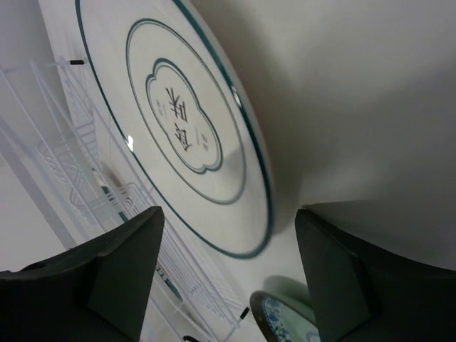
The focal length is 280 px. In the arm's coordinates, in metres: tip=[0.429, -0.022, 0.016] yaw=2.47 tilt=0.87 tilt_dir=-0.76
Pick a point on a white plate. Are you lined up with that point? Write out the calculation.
White plate: pixel (173, 92)
Going straight down, the gripper lands at: (266, 188)
Error right in the picture ≈ -0.091 m
Error up in the picture ≈ 0.022 m
Picture right, in the arm's axes = (cos(yaw), sin(yaw)) = (cos(2.47), sin(2.47)) = (-0.783, 0.622)
Picture up, in the arm's axes = (-sin(yaw), cos(yaw)) = (-0.622, -0.783)
Move = error right · picture right + error up · picture up = -0.091 · (-0.783, 0.622) + 0.022 · (-0.622, -0.783) = (0.058, -0.074) m
Goal = tip + move = (0.429, -0.022) + (0.058, -0.074) = (0.487, -0.096) m
Length of the move = √(0.058² + (-0.074)²) = 0.094 m
Lined up (within 0.02 m)? 0.094 ≥ 0.02, so no
